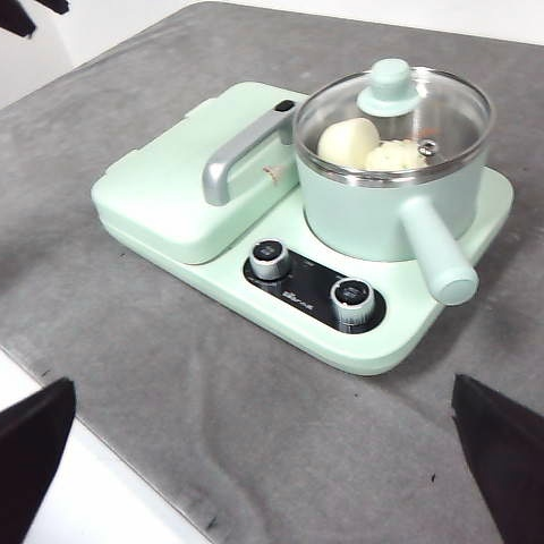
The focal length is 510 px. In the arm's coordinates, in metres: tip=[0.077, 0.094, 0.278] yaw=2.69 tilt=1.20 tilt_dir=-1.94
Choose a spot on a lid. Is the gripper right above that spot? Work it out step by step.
Lid: pixel (431, 108)
Going straight down, the gripper lands: below the image
Offset right in the image ≈ 0.118 m
Offset up in the image ≈ 0.338 m
Image right, in the arm's axes = (cos(yaw), sin(yaw)) = (cos(2.69), sin(2.69)) = (-0.900, 0.436)
Image up, in the arm's axes = (-sin(yaw), cos(yaw)) = (-0.436, -0.900)
Move = offset right * image right + offset up * image up = 0.118 * (-0.900, 0.436) + 0.338 * (-0.436, -0.900) = (-0.254, -0.253) m
Goal = tip + move = (0.077, 0.094) + (-0.254, -0.253) = (-0.177, -0.159) m
Distance to move = sqrt((-0.254)^2 + (-0.253)^2) = 0.359 m
Lined up (within 0.02 m)? 0.359 >= 0.02, so no
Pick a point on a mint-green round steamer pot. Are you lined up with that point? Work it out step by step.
Mint-green round steamer pot: pixel (404, 214)
Going straight down, the gripper lands: below the image
Offset right in the image ≈ 0.077 m
Offset up in the image ≈ 0.240 m
Image right, in the arm's axes = (cos(yaw), sin(yaw)) = (cos(2.69), sin(2.69)) = (-0.900, 0.436)
Image up, in the arm's axes = (-sin(yaw), cos(yaw)) = (-0.436, -0.900)
Move = offset right * image right + offset up * image up = 0.077 * (-0.900, 0.436) + 0.240 * (-0.436, -0.900) = (-0.174, -0.182) m
Goal = tip + move = (0.077, 0.094) + (-0.174, -0.182) = (-0.097, -0.088) m
Distance to move = sqrt((-0.174)^2 + (-0.182)^2) = 0.252 m
Lined up (within 0.02 m)? 0.252 >= 0.02, so no
